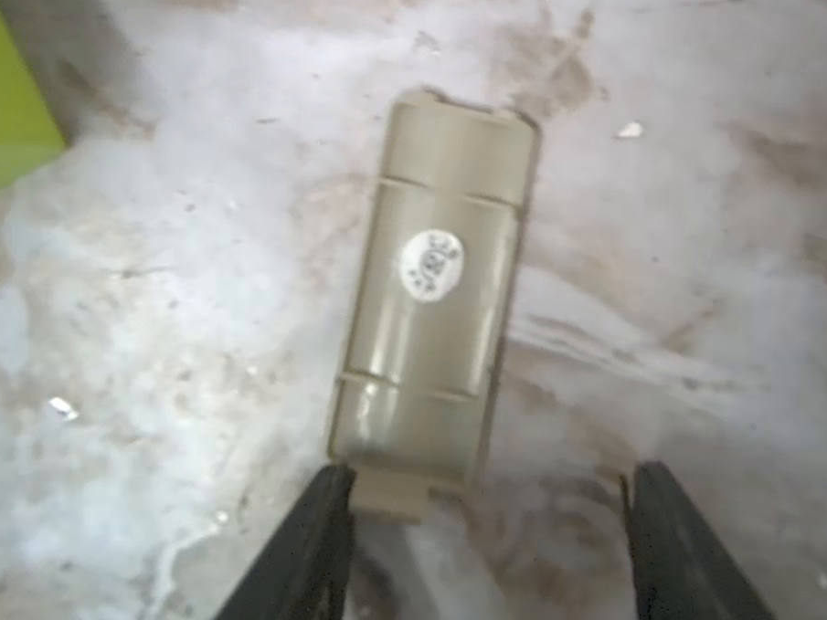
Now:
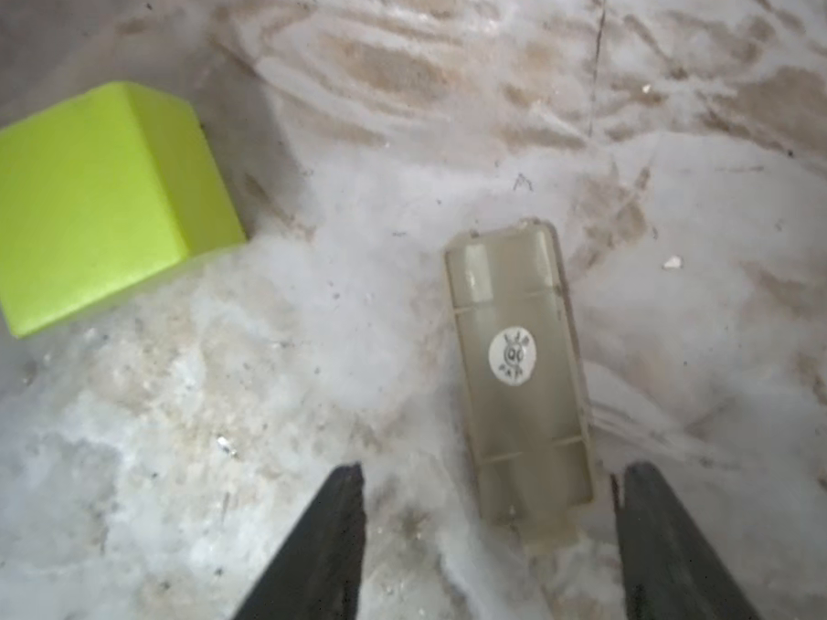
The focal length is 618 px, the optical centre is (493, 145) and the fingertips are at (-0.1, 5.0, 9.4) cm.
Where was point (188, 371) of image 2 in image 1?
[6, 317]
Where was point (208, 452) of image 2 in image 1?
[40, 418]
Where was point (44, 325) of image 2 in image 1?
out of view
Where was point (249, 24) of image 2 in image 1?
out of view
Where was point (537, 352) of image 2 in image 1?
[465, 260]
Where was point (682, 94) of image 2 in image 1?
out of view
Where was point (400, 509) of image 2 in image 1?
[294, 471]
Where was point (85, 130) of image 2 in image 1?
out of view
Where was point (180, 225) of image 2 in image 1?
out of view
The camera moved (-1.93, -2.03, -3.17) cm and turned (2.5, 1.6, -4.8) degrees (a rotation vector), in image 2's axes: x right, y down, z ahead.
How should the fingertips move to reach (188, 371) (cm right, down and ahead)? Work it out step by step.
Same point in image 1: (6, 317)
Lens distortion: small
With the camera's turn undone = (6, 317) rotated by (-2.5, -1.6, 4.8) degrees = (-43, 307)
Shift in x = -43 - 188 = -231 px
Pixels from centre = -43 - 493 = -536 px
Depth = (focal length * move right - pixels from centre * move ahead) / shift = (618 * (-1.93) - (-536) * (-3.17)) / (-231) = (-1192.74 - 1699.12) / (-231) = -2891.86 / (-231) = 12.5 cm
Right of the camera ~ -6.2 cm
Down from the camera ~ 4.3 cm
From the fingertips = (right, down, depth) - fingertips = (-6.2, 4.3, 12.5) - (-0.1, 5.0, 9.4) = (-6.1, -0.7, 3.1) cm
Between the fingers? no
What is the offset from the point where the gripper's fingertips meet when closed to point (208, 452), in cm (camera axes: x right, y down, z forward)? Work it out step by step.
Same point in image 1: (40, 418)
Lens distortion: small
With the camera's turn undone = (40, 418) rotated by (-2.5, -1.6, 4.8) degrees = (-20, 416)
Shift in x = -20 - 208 = -228 px
Pixels from centre = -20 - 493 = -513 px
Depth = (focal length * move right - pixels from centre * move ahead) / shift = (618 * (-1.93) - (-513) * (-3.17)) / (-228) = (-1192.74 - 1626.21) / (-228) = -2818.95 / (-228) = 12.4 cm
Right of the camera ~ -5.7 cm
Down from the camera ~ 5.8 cm
From the fingertips = (right, down, depth) - fingertips = (-5.7, 5.8, 12.4) - (-0.1, 5.0, 9.4) = (-5.6, 0.8, 3.0) cm
Between the fingers? no
